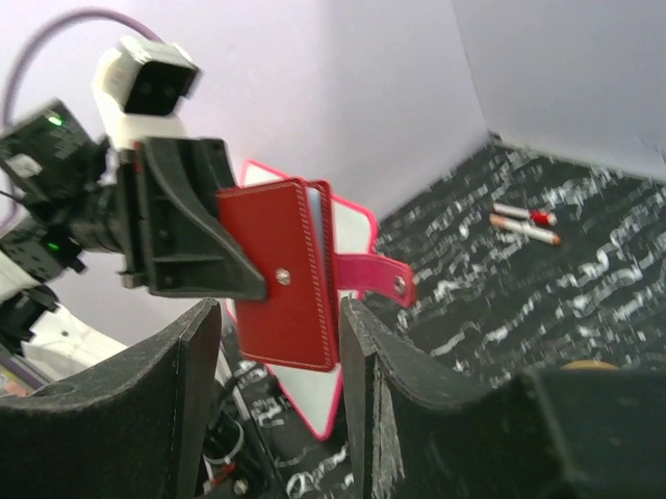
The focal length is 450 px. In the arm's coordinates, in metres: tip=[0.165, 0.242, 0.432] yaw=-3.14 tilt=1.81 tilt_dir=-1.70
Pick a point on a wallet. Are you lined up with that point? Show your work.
Wallet: at (277, 218)
Where the gripper would land if lowered vertically: below the image
Gap right in the image ≈ -0.012 m
Gap up in the image ≈ 0.093 m
Image right, in the arm's axes = (cos(yaw), sin(yaw)) = (cos(-3.14), sin(-3.14)) = (-1.000, -0.002)
Image up, in the arm's axes = (-sin(yaw), cos(yaw)) = (0.002, -1.000)
Move = gap right * image right + gap up * image up = -0.012 * (-1.000, -0.002) + 0.093 * (0.002, -1.000) = (0.012, -0.093) m
New position = tip + move = (0.165, 0.242) + (0.012, -0.093) = (0.177, 0.149) m
Distance to move = sqrt(0.012^2 + (-0.093)^2) = 0.094 m
Lined up (within 0.02 m)? 0.094 >= 0.02, so no
